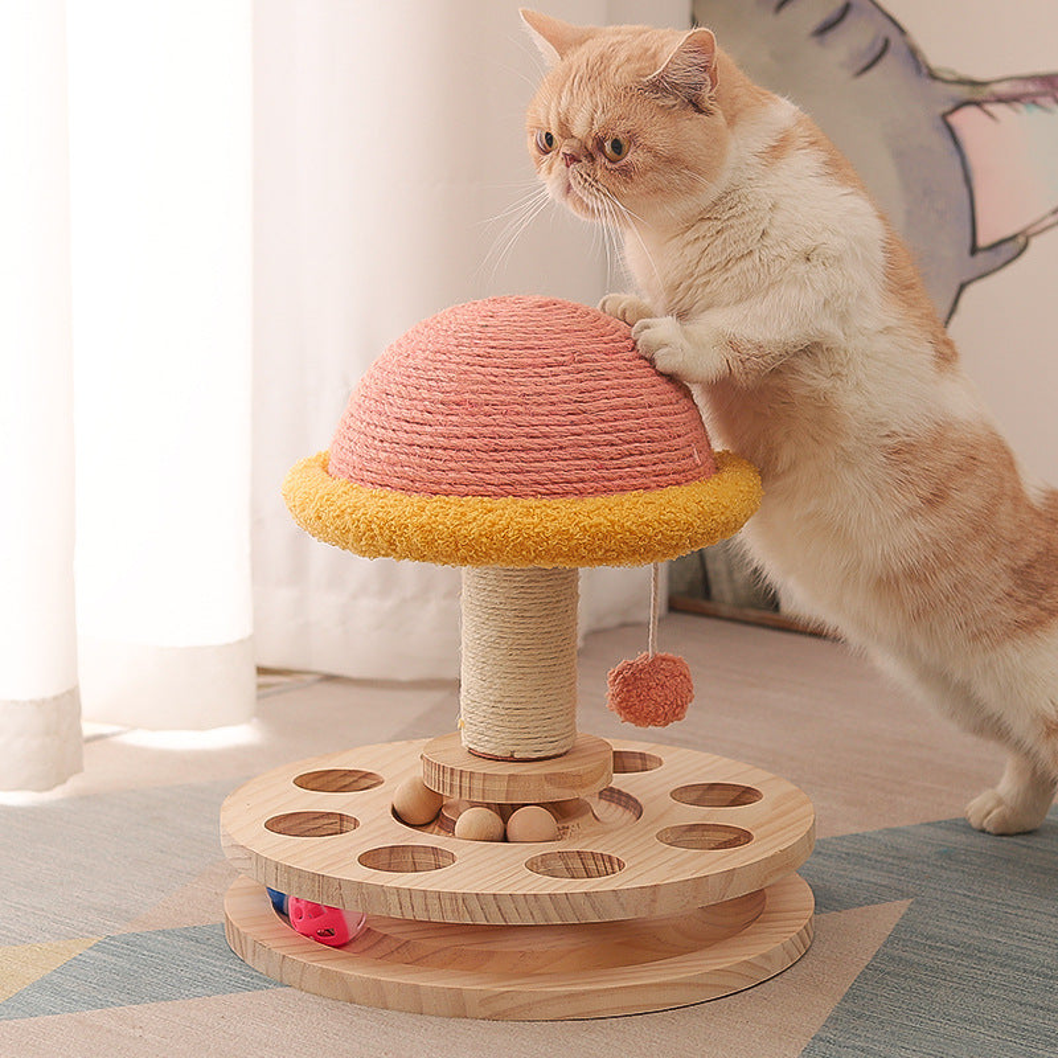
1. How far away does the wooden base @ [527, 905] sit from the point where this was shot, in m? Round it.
approximately 1.2 metres
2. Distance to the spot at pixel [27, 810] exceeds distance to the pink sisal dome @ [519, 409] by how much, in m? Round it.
approximately 0.3 metres
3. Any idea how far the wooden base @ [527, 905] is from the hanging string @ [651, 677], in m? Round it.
approximately 0.2 metres
